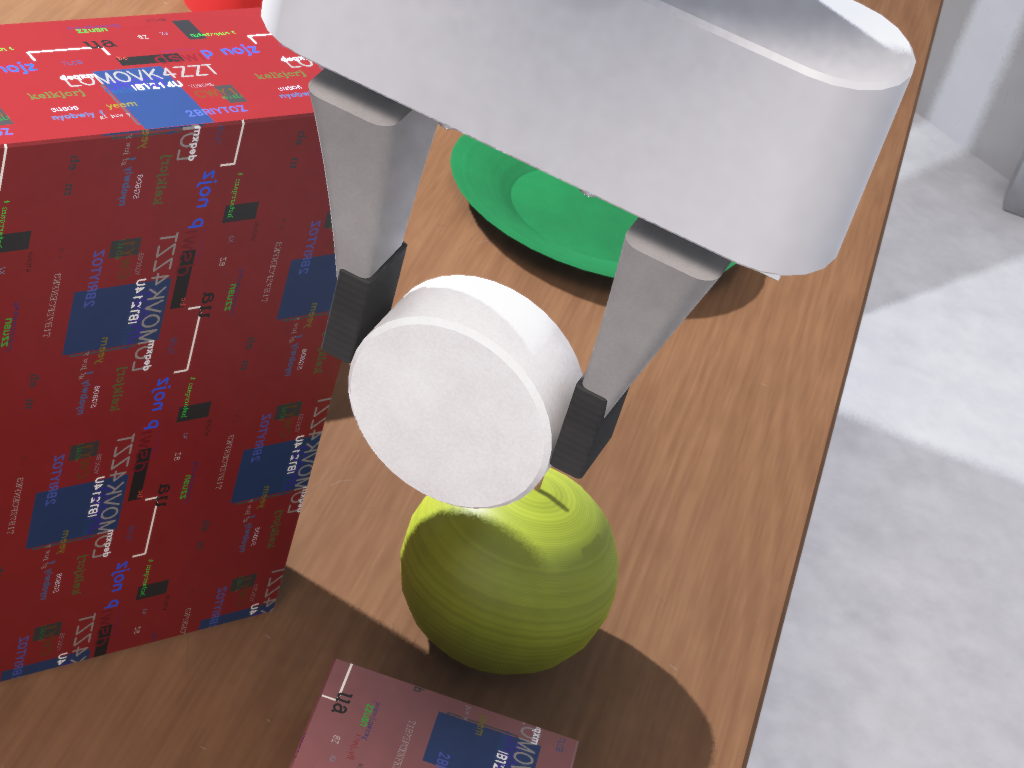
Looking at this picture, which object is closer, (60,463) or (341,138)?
(341,138)

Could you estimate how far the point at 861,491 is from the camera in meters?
2.55

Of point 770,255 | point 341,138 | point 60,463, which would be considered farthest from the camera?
point 60,463

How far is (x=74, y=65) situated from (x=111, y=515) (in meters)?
0.15

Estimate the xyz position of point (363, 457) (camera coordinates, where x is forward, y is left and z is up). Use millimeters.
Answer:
(883, 58, -29)

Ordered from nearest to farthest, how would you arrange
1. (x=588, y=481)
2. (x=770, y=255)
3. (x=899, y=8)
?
(x=770, y=255)
(x=588, y=481)
(x=899, y=8)

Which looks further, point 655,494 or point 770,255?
point 655,494

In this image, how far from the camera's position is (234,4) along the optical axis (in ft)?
3.75

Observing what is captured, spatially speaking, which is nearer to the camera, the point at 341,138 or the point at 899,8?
the point at 341,138

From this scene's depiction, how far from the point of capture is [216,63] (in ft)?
2.20

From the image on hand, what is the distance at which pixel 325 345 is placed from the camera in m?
0.53

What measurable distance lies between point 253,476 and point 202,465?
2.4 centimetres

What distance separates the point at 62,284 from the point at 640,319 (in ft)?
0.73

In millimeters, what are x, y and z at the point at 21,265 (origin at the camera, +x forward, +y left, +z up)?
(628, 137, 33)

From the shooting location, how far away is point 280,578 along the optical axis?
785mm

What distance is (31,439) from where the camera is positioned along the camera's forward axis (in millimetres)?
672

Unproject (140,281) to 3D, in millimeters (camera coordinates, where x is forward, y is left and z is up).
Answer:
(659, 109, 30)

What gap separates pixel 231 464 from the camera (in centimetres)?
73.3

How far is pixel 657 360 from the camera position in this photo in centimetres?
100.1

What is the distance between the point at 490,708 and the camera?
784 mm

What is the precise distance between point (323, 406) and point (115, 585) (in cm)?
8.9

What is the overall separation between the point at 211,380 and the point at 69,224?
0.09 m

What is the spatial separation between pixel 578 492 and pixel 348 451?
0.13m
